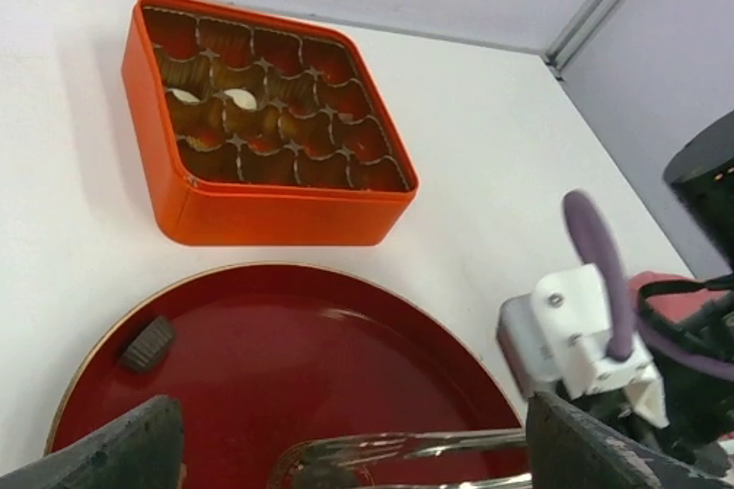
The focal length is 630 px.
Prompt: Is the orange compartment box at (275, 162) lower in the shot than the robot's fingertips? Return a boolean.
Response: False.

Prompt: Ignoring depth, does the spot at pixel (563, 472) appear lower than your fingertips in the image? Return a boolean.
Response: True.

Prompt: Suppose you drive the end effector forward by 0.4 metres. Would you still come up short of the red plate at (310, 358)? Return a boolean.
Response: False

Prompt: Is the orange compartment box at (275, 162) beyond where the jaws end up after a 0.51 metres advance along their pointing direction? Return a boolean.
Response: False

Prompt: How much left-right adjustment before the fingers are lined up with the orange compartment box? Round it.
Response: 0.06 metres to the left.

